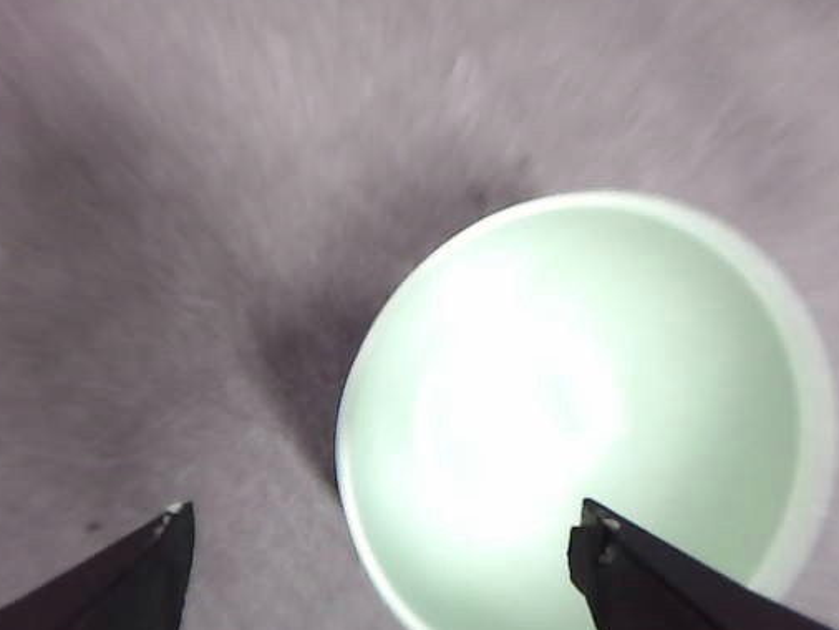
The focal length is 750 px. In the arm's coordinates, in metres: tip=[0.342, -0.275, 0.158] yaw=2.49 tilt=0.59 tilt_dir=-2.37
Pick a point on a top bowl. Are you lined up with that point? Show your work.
Top bowl: pixel (582, 435)
Where the gripper would land: (354, 536)
Error right in the picture ~ 0.091 m
Error up in the picture ~ 0.039 m
Picture right, in the arm's axes = (cos(yaw), sin(yaw)) = (cos(2.49), sin(2.49)) = (-0.795, 0.606)
Picture up, in the arm's axes = (-sin(yaw), cos(yaw)) = (-0.606, -0.795)
Move = error right * picture right + error up * picture up = 0.091 * (-0.795, 0.606) + 0.039 * (-0.606, -0.795) = (-0.096, 0.024) m
Goal = tip + move = (0.342, -0.275) + (-0.096, 0.024) = (0.246, -0.251) m
Length of the move = sqrt((-0.096)**2 + 0.024**2) = 0.099 m
Lined up (within 0.02 m)? 0.099 >= 0.02, so no
